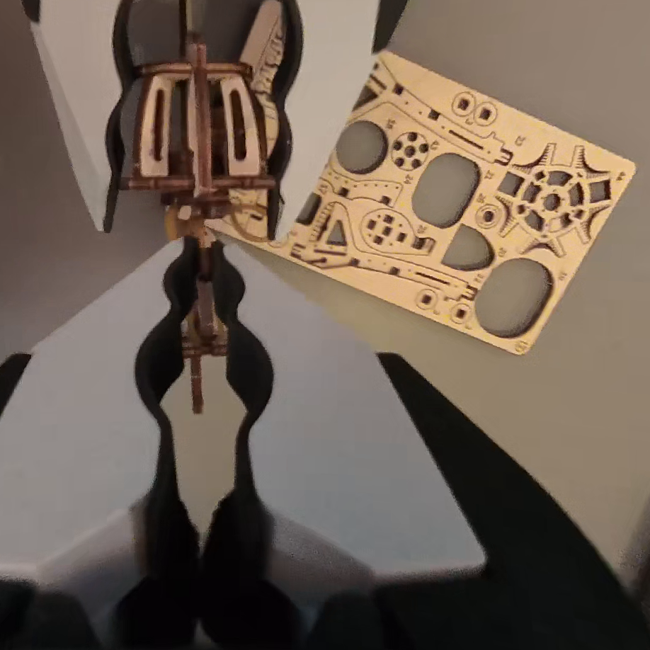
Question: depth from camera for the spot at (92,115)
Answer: approx. 14.1cm

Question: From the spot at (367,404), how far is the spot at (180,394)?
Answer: approx. 19.1cm

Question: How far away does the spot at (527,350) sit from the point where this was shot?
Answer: approx. 28.5cm

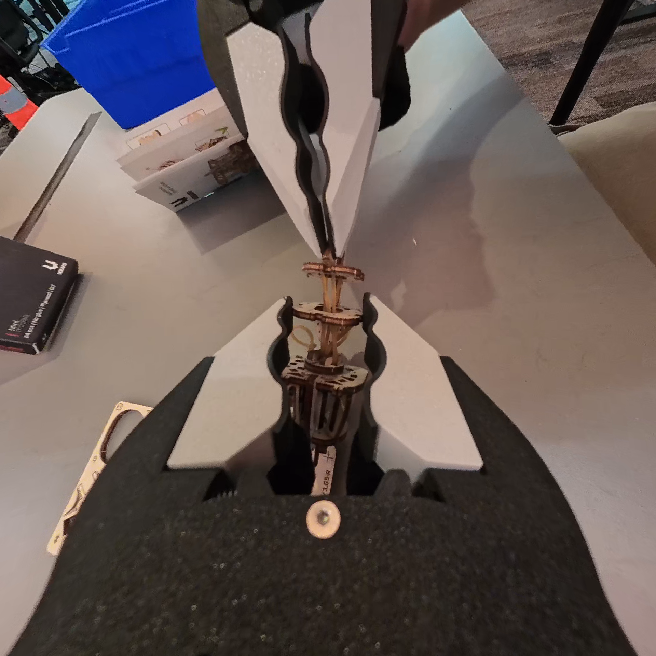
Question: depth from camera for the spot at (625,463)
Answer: approx. 13.5cm

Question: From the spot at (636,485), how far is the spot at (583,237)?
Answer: approx. 15.6cm

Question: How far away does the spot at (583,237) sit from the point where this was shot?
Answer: approx. 19.4cm

